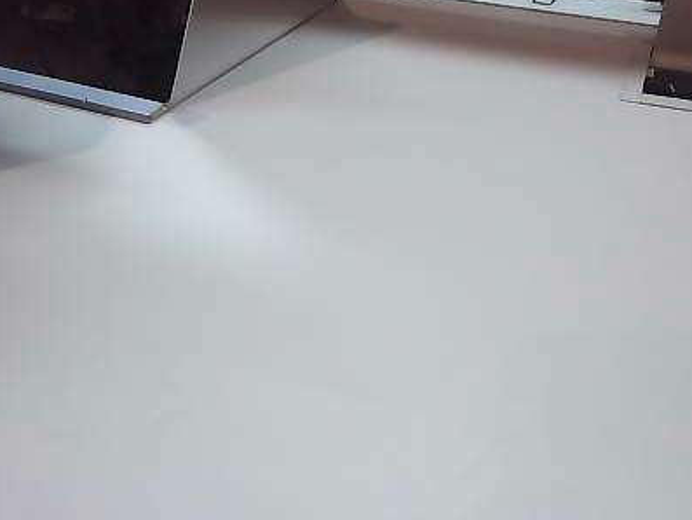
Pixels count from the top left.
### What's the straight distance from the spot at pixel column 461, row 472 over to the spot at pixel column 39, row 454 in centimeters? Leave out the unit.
14.5

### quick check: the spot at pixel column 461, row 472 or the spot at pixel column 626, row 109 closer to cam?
spot at pixel column 461, row 472

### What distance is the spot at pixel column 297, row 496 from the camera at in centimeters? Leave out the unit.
26.0

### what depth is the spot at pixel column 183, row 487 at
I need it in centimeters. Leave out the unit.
26.4

